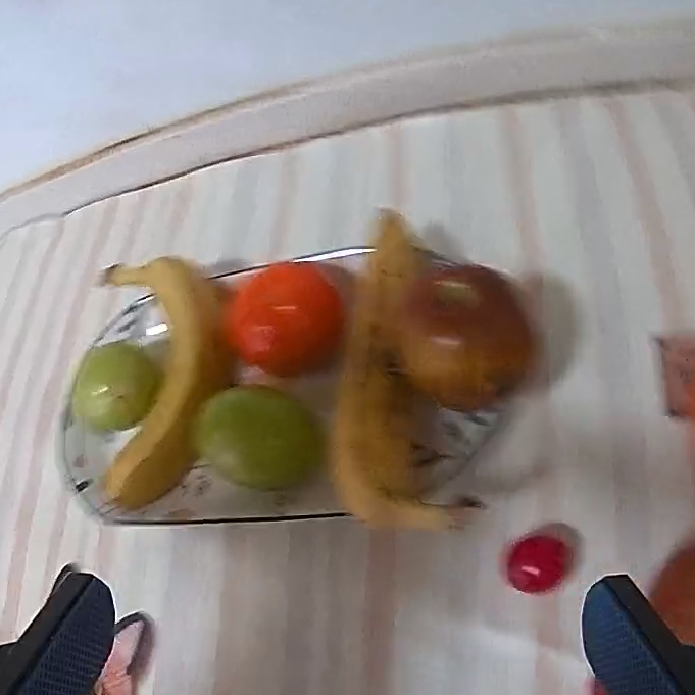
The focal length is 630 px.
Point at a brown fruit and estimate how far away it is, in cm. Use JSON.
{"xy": [465, 334], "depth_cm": 25.3}
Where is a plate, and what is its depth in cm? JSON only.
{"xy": [449, 439], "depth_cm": 30.4}
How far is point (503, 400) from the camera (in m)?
0.270
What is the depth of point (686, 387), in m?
0.290
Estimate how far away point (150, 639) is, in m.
0.332
